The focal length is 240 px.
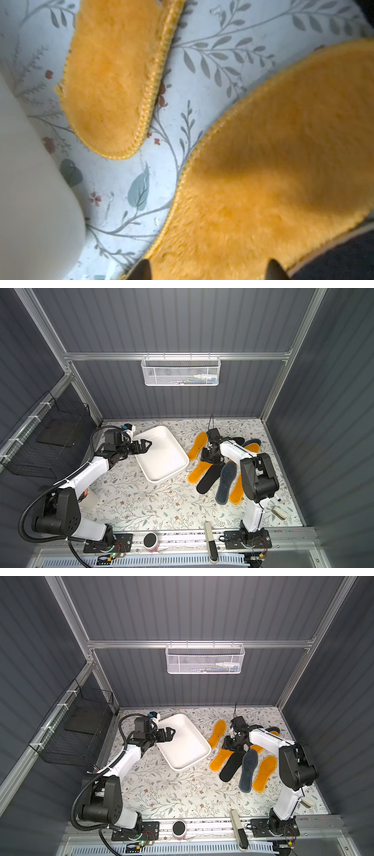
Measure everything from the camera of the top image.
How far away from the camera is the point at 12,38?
169 mm

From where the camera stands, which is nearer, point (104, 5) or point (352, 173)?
point (352, 173)

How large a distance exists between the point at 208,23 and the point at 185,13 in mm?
13

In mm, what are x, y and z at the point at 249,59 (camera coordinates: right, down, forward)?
(29, -35, 110)

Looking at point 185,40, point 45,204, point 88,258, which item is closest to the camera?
point 185,40

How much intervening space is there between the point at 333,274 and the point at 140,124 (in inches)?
4.77

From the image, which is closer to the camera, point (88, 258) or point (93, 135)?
point (93, 135)

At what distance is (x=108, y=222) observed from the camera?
17.3 cm

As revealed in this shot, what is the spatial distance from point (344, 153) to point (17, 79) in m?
0.20

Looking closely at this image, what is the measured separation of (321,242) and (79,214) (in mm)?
148

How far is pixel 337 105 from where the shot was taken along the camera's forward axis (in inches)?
3.72

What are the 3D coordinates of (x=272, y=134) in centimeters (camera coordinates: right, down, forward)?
(4.0, -0.3, 10.7)

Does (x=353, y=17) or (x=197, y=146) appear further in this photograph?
(x=197, y=146)

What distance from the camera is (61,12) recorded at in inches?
5.84

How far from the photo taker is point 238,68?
0.371ft

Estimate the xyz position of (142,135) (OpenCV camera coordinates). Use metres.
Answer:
(-0.024, -0.003, 0.137)

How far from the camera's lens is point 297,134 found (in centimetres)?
10.3

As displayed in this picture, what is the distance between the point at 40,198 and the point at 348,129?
165mm

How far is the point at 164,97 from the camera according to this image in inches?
5.25

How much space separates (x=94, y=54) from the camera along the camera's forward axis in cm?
13.2

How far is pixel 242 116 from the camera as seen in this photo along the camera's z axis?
11.1cm

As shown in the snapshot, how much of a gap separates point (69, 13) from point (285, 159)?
14.2 centimetres

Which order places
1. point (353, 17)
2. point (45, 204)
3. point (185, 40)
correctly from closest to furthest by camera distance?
1. point (353, 17)
2. point (185, 40)
3. point (45, 204)
